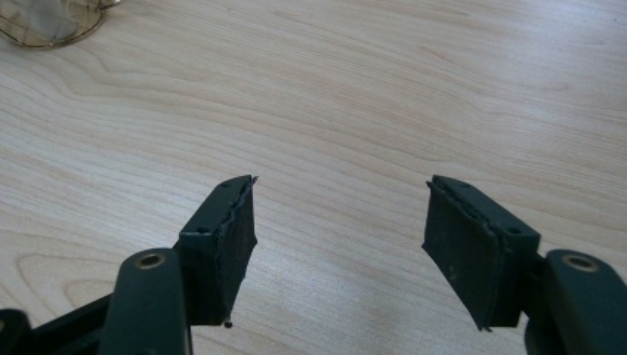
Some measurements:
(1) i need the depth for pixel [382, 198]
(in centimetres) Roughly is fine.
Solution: about 16 cm
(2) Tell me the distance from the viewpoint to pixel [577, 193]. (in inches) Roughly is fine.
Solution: about 6 in
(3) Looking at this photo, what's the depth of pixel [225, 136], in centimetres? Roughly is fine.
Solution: about 18 cm
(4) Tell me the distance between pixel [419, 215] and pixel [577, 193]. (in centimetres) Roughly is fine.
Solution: about 8 cm
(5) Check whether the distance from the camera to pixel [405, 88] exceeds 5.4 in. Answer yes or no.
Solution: yes
